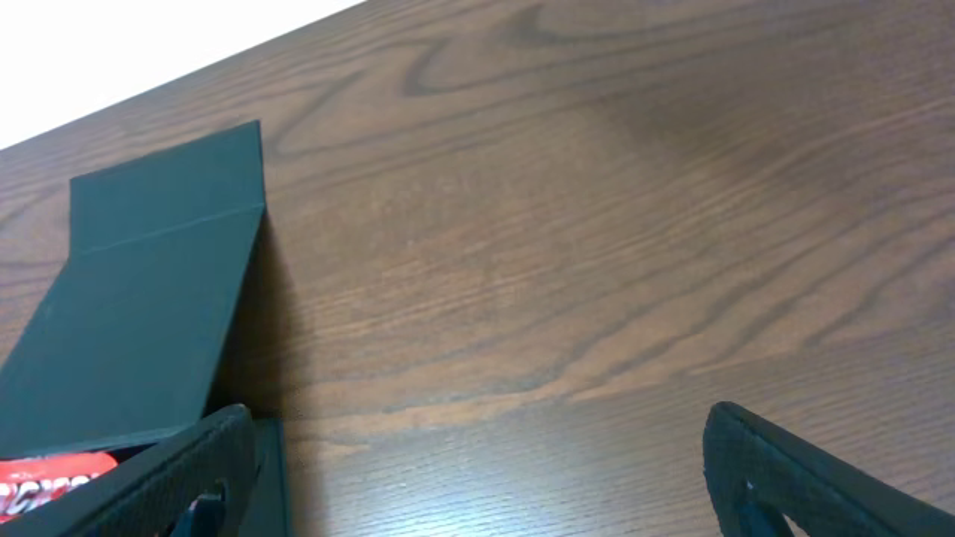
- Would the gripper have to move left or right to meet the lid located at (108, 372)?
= left
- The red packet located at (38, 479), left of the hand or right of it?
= left
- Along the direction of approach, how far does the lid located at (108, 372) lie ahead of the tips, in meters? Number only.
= 0.192
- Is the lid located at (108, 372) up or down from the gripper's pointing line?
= down
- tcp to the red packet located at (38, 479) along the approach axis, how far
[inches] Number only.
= 5.9
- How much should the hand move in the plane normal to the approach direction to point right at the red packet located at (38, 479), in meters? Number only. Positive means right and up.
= [-0.279, -0.181]
